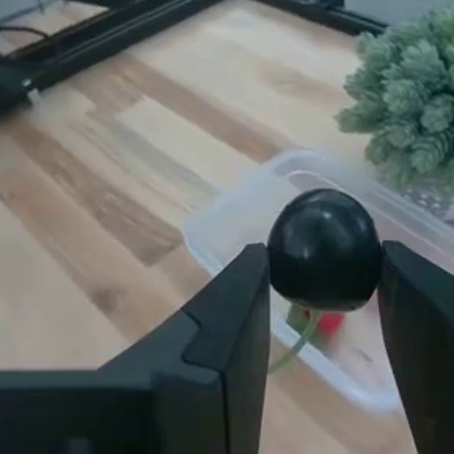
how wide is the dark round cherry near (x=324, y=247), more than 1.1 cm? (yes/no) Yes
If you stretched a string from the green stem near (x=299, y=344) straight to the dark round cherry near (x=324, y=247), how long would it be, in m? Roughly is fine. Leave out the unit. 0.18
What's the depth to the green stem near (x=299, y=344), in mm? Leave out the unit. 267
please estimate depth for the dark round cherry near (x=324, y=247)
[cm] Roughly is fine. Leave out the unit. 10
